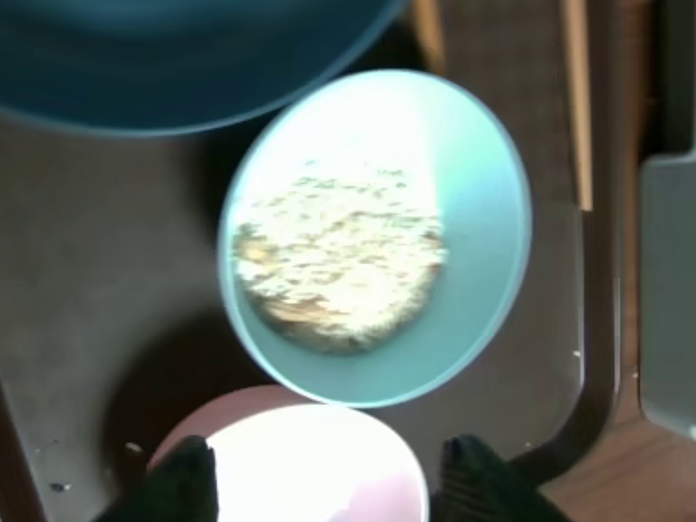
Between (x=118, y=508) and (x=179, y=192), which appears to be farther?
(x=179, y=192)

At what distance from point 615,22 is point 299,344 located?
217 millimetres

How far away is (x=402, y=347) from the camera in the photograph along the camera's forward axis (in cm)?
23.9

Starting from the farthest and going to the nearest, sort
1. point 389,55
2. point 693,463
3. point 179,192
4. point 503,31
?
point 693,463 > point 503,31 > point 389,55 > point 179,192

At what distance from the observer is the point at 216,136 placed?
0.722ft

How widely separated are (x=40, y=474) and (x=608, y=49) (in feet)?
1.025

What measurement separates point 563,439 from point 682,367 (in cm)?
7.5

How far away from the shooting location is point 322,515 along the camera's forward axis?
0.879ft

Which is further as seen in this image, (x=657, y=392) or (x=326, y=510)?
(x=657, y=392)

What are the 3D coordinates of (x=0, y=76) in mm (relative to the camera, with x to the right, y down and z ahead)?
(-95, -51, 156)

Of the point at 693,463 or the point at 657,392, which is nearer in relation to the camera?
the point at 657,392

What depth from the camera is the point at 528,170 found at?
0.286 meters

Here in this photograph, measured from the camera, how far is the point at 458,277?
0.249 m

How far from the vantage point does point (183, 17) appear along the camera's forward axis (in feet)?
0.664

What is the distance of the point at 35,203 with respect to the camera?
19.8 centimetres

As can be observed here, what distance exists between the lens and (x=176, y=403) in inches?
9.22

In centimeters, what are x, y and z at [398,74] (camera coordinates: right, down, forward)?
(1.7, -6.2, 19.6)

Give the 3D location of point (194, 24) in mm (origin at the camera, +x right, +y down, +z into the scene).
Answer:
(-54, -83, 202)

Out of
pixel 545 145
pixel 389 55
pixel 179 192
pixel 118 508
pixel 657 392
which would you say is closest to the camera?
pixel 118 508

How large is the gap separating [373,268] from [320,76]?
3.44 inches

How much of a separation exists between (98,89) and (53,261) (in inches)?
2.69

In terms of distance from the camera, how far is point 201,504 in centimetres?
9.1

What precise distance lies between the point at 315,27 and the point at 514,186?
9.3cm
